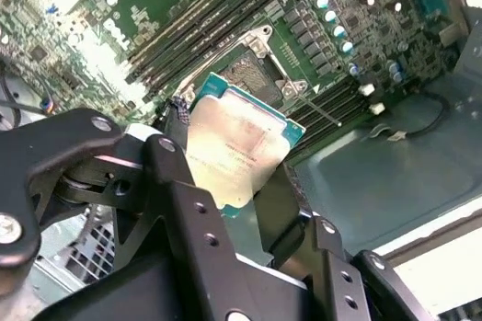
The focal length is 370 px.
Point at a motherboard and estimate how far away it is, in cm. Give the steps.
Position in the image: (121, 37)
Edge pixels: (9, 55), (450, 55)
Apparent size = 450 − 9 = 441 px
Physical size ≈ 36.9 cm
Depth = focal length × physical size ÷ apparent size = 370 × 36.9 ÷ 441 = 31.0 cm
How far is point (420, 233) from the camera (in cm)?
20.4
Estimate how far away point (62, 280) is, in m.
0.33
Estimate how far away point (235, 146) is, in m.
0.15
